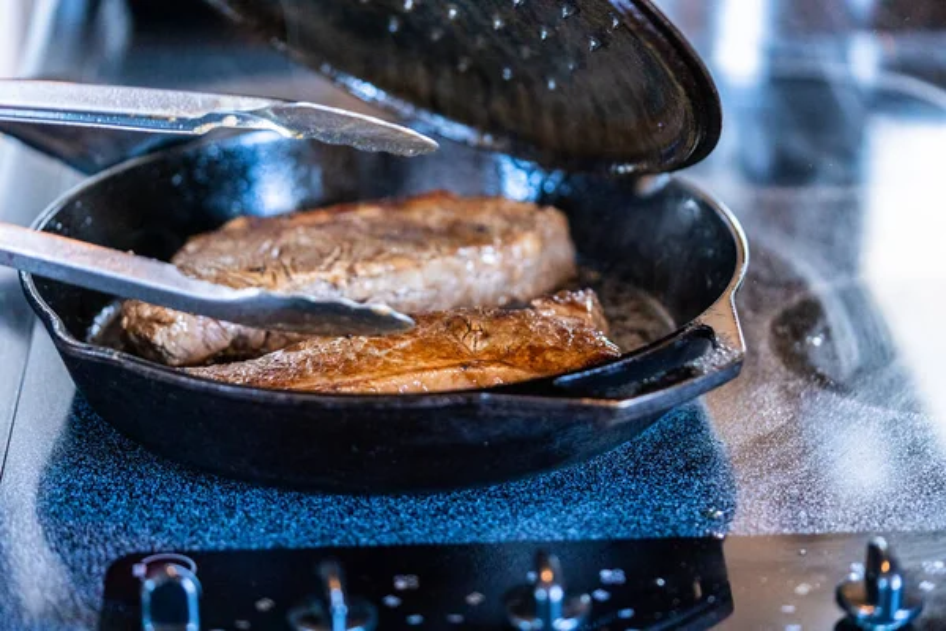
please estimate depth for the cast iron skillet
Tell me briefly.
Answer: 0.639 metres or so.
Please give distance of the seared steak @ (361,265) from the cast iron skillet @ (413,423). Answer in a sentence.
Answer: That's roughly 0.208 metres.
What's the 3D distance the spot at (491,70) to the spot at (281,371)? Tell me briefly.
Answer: Close to 0.232 metres.
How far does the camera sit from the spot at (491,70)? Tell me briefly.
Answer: Estimated at 0.876 metres.
